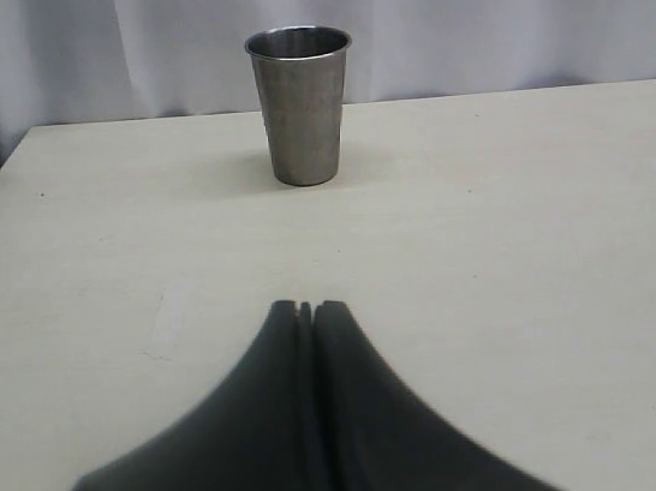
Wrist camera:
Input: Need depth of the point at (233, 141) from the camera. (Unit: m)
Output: ~0.604 m
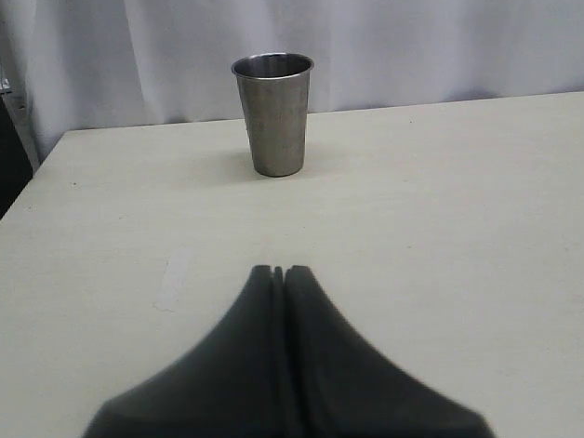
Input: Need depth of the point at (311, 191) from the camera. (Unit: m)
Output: ~0.496 m
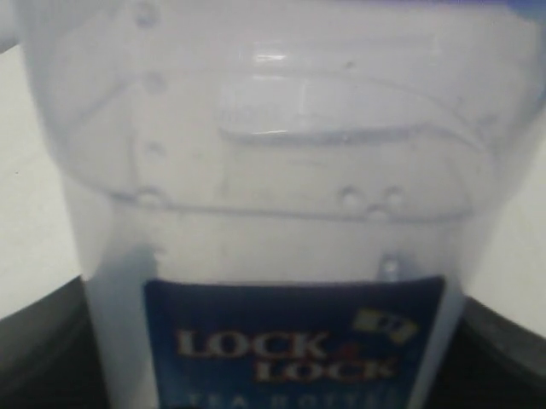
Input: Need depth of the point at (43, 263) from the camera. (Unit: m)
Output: ~0.221 m
